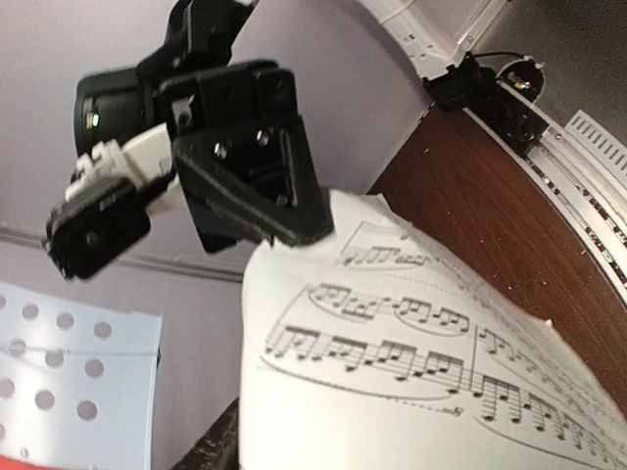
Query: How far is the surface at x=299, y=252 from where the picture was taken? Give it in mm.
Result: Estimated at 110 millimetres.
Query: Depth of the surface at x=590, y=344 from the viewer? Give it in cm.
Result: Looks like 29.8 centimetres.
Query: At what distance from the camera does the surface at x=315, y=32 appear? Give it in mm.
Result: About 513 millimetres.
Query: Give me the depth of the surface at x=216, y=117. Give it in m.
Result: Depth: 0.147 metres.
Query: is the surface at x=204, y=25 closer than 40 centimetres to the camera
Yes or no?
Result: Yes.
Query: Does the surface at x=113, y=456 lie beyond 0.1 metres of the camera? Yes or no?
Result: Yes.
